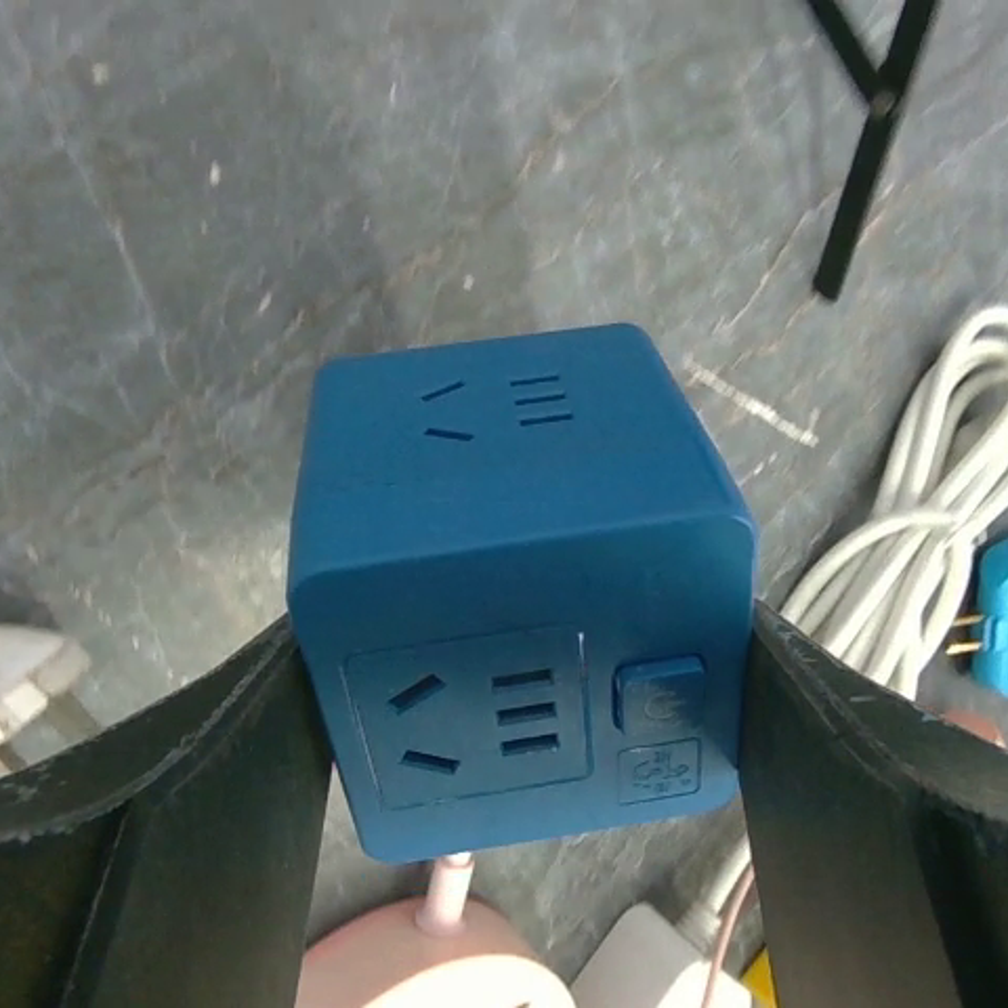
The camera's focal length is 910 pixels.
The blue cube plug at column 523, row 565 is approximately 6cm in width.
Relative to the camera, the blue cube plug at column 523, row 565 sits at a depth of 11cm.
